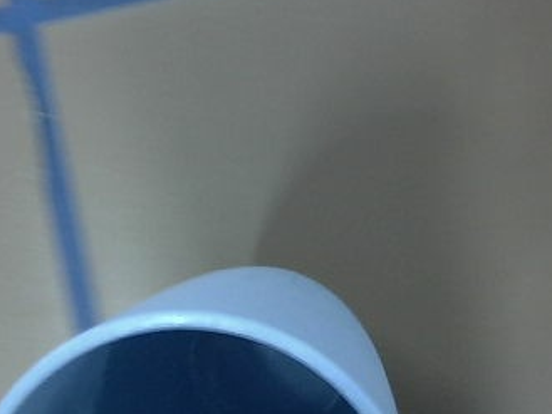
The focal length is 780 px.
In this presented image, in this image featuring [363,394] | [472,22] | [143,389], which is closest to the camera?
[363,394]

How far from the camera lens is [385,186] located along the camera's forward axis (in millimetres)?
274

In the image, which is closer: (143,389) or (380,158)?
(143,389)

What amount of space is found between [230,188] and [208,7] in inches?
2.53

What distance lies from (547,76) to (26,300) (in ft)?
0.67

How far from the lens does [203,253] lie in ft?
0.93

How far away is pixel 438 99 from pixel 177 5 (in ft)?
0.32

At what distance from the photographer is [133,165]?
0.28 meters

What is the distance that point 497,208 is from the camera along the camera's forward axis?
271 millimetres

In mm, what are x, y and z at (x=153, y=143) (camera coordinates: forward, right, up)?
(282, -43, 23)

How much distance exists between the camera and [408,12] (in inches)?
10.55

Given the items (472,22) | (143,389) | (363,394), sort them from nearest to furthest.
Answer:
(363,394), (143,389), (472,22)

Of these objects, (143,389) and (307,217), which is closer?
(143,389)

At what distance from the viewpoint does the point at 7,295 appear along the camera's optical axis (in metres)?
0.29

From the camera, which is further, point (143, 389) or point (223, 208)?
point (223, 208)

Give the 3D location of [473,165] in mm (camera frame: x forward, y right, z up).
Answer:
(270, 70, 15)

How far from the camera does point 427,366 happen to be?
278 millimetres

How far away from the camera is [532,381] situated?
27.5 centimetres

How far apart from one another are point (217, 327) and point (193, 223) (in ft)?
0.46

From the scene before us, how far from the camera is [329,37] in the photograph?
272 millimetres

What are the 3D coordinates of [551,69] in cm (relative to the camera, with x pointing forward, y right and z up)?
(26.4, 9.6, 4.8)

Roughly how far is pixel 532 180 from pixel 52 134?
0.563 ft

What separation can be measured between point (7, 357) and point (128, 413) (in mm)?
98
